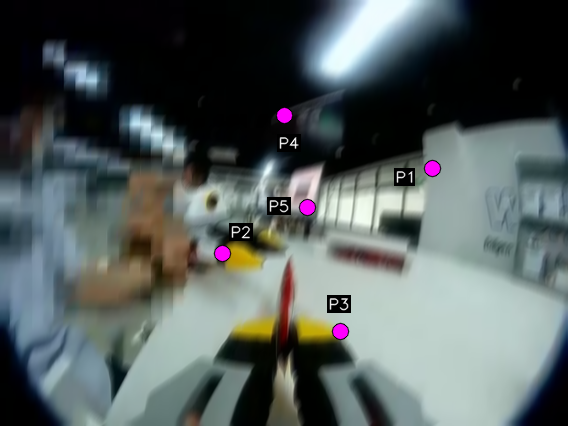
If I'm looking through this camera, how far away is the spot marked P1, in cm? Around 204 centimeters.
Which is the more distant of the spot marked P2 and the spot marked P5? I think the spot marked P5.
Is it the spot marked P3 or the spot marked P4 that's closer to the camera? The spot marked P3 is closer.
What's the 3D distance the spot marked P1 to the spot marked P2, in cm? 305 centimeters
